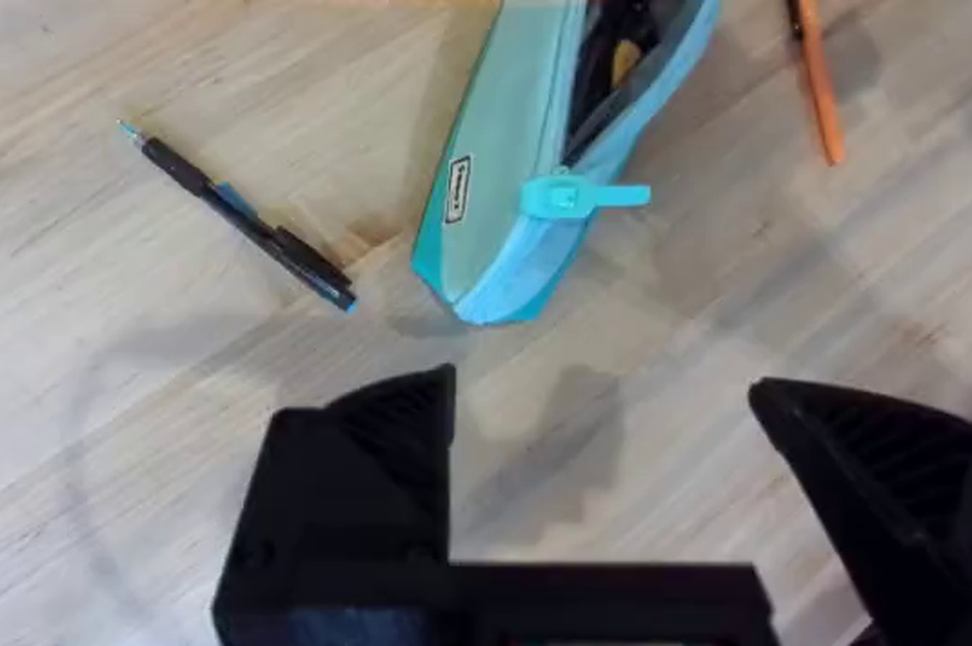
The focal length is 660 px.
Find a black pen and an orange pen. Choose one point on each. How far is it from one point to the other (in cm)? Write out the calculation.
Black pen: at (277, 242), depth ≈ 33.7 cm
Orange pen: at (802, 29), depth ≈ 42.4 cm
Offset across the image ≈ 34.7 cm
Depth offset = 42.4 - 33.7 = 8.7 cm
Total distance = √(offset across the image² + depth offset²) = √(34.7² + 8.7²) = 35.8 cm
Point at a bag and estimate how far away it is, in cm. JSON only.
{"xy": [560, 106], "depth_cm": 28.5}
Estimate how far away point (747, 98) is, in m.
0.419
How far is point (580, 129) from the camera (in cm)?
31.0
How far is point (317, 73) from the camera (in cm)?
35.8
